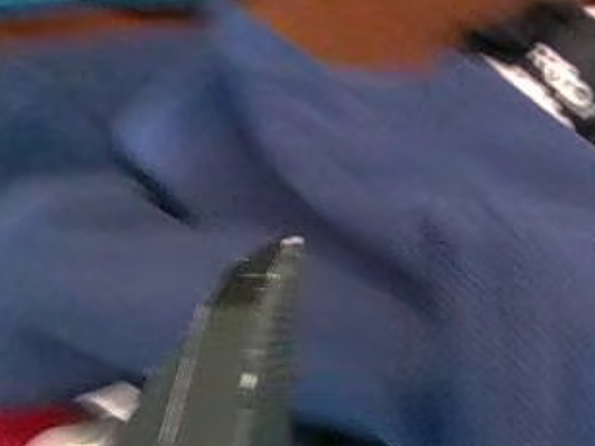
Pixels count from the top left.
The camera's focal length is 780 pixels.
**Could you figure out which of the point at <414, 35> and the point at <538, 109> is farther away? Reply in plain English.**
Given the point at <414, 35> and the point at <538, 109>, the farther one from the lens is the point at <414, 35>.

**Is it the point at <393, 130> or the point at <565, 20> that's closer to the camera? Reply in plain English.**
Of the point at <565, 20> and the point at <393, 130>, the one nearer the lens is the point at <393, 130>.

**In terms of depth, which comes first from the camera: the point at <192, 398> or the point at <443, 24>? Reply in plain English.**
Of the point at <192, 398> and the point at <443, 24>, the lower depth value goes to the point at <192, 398>.

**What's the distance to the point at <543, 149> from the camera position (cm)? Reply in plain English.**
From where the picture was taken, the point at <543, 149> is about 24.7cm away.

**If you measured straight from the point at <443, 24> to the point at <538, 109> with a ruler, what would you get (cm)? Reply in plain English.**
The Euclidean distance from the point at <443, 24> to the point at <538, 109> measures 13.3cm.

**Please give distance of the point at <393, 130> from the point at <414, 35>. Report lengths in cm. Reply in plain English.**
A straight line from the point at <393, 130> to the point at <414, 35> would be 15.3cm long.

